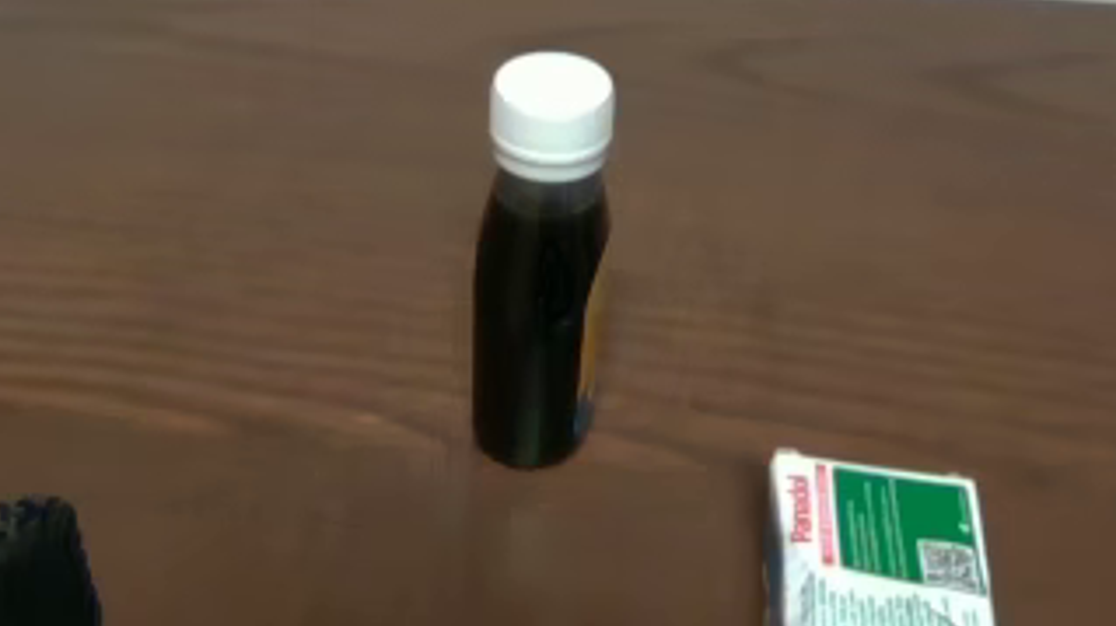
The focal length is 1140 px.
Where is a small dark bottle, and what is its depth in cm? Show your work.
Pixel: (537, 313)
Edges: (479, 256), (601, 264)
Span in pixels = sqrt((601 - 479)^2 + (264 - 256)^2) = 122 px
Physical span: about 3.1 cm
Depth = focal length * physical span / span in pixels = 1140 * 3.1 / 122 = 29.0 cm
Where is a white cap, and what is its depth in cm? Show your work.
Pixel: (551, 85)
Edges: (552, 54), (552, 180)
Span in pixels = 180 - 54 = 126 px
Physical span: about 3.1 cm
Depth = focal length * physical span / span in pixels = 1140 * 3.1 / 126 = 28.0 cm
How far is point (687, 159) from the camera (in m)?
0.461
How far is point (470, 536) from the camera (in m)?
0.297
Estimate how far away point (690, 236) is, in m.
0.417
